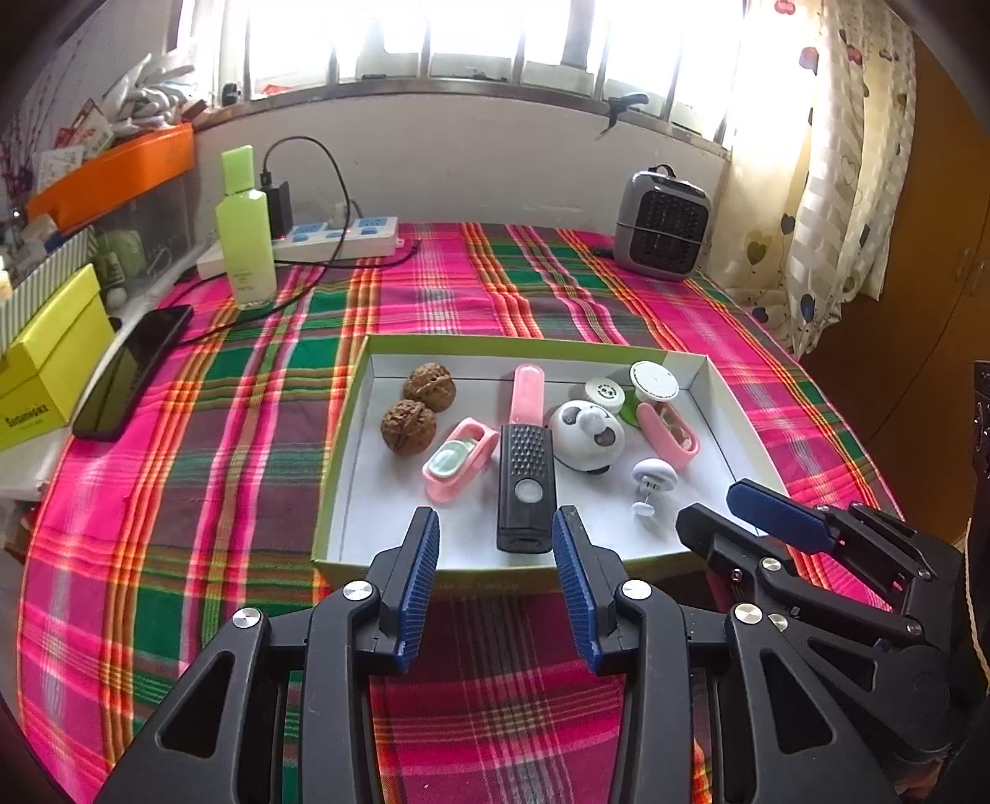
Not the length, the width: how wide is the round panda toy in cm?
Answer:
4.6 cm
What's farther from the viewpoint: the green bottle or the small grey heater?
Answer:
the small grey heater
